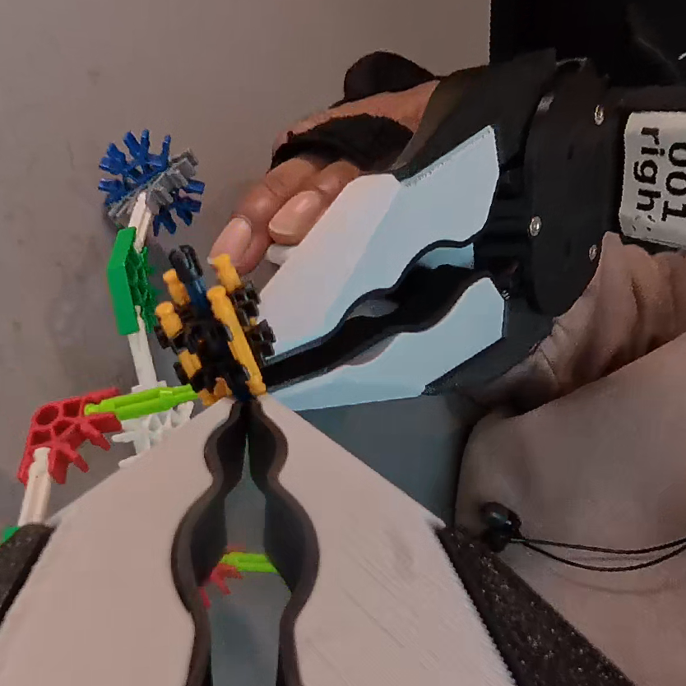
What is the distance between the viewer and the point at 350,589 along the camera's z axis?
0.270ft

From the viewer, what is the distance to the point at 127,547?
0.280 ft

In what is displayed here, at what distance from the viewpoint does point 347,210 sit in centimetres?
17.5

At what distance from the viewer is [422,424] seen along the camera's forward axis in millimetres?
350

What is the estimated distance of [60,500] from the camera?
7.56 inches

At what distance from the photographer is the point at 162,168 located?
224mm
